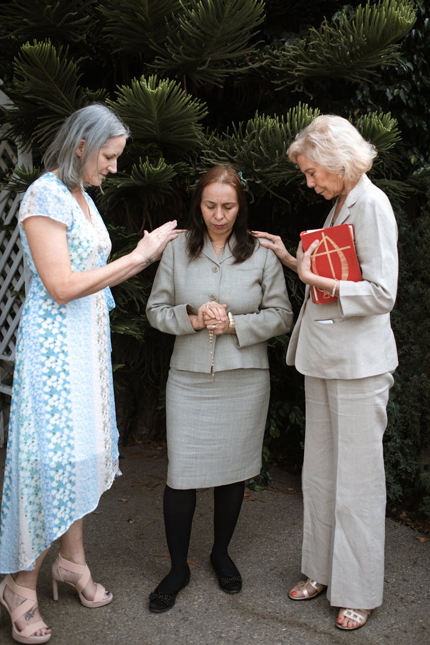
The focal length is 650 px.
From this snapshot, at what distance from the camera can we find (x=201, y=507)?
395 centimetres

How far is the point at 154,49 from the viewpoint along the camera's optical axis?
3.47 metres

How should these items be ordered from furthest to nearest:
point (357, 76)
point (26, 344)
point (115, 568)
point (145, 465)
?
point (145, 465) > point (357, 76) > point (115, 568) > point (26, 344)

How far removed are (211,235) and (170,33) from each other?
121 centimetres

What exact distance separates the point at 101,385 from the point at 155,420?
7.86 ft

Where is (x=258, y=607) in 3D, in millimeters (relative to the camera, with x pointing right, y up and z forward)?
(191, -1248, 2832)

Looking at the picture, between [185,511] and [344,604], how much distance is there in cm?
77

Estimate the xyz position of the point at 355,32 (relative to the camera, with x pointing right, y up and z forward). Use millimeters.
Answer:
(718, 1485, 3301)

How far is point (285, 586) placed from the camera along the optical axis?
3.01 m

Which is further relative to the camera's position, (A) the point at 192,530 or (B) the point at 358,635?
(A) the point at 192,530

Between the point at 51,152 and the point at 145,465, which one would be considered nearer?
the point at 51,152

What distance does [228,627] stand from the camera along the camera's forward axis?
2.69 meters

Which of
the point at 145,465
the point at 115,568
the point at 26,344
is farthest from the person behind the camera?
the point at 145,465

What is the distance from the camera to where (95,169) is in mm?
2441

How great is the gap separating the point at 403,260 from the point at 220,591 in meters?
2.18

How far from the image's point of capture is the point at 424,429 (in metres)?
3.81

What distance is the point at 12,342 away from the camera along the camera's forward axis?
5.05 meters

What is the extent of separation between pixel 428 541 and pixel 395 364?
140cm

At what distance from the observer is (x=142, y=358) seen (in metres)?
4.27

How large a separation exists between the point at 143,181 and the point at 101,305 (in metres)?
1.04

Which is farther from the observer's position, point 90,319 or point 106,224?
point 106,224

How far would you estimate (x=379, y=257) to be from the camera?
2.46 metres

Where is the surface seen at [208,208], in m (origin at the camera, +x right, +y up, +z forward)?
(-0.03, 0.50, 2.82)
